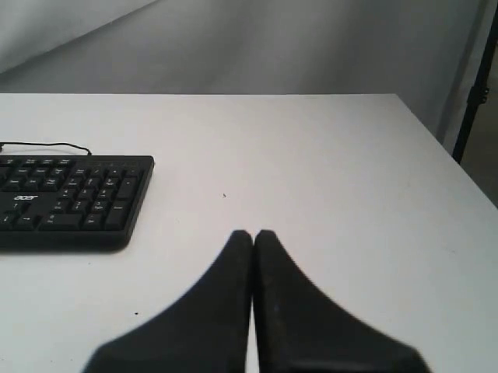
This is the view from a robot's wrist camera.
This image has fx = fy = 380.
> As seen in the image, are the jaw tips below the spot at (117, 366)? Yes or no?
No.
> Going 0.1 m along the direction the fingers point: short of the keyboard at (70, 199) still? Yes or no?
yes
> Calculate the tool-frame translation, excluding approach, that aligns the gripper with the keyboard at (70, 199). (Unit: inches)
Move the gripper 7.0 in left and 3.5 in down.
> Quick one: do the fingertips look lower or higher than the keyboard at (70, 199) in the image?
The fingertips are lower in the image.
